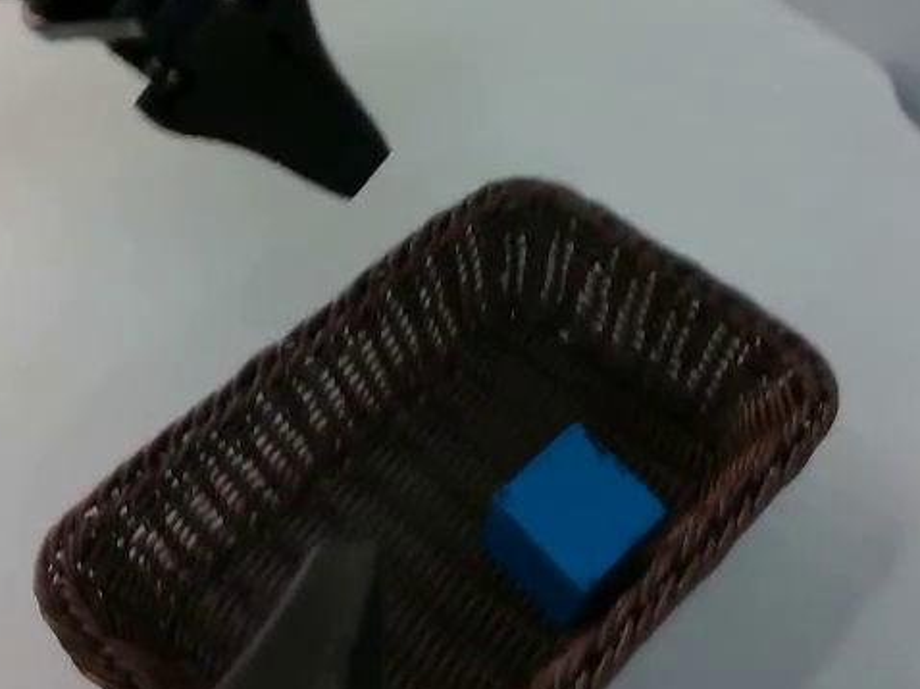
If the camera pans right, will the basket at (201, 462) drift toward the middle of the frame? No.
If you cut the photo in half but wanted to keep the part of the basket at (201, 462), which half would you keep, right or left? Left.
